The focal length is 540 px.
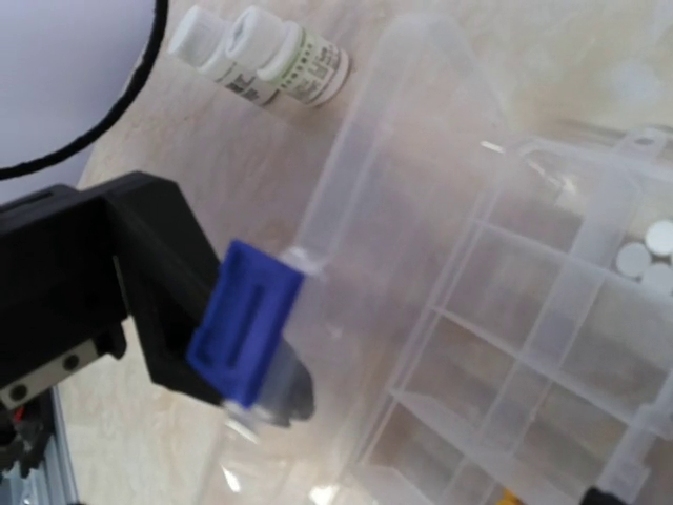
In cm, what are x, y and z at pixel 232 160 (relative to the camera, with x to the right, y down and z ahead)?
(-5.5, -5.2, 29.7)

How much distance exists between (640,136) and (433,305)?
76mm

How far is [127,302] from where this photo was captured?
166mm

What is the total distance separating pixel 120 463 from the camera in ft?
0.951

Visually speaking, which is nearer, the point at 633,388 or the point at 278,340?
the point at 278,340

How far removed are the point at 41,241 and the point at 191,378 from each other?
5.7 centimetres

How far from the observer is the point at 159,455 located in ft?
0.850

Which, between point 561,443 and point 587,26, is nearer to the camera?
point 561,443

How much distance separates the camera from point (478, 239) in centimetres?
15.7

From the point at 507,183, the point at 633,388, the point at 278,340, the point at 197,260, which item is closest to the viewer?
the point at 278,340

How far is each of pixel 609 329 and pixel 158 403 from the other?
0.232 metres

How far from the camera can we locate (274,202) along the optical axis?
0.249 meters

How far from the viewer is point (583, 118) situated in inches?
5.58

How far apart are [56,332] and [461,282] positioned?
4.85 inches

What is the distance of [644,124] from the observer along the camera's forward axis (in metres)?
0.127

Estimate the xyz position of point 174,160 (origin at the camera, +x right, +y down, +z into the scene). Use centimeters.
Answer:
(-11.1, -6.5, 36.9)

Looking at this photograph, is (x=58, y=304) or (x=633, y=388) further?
(x=58, y=304)

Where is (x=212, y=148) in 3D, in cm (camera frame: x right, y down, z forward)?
(-7.3, -6.4, 32.4)

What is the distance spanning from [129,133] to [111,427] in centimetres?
28.9

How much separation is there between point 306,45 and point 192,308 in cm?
14.2

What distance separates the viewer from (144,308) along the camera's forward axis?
15.5 centimetres

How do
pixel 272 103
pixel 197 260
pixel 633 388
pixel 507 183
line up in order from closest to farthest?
1. pixel 633 388
2. pixel 197 260
3. pixel 507 183
4. pixel 272 103

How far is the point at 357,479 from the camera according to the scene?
6.30 inches
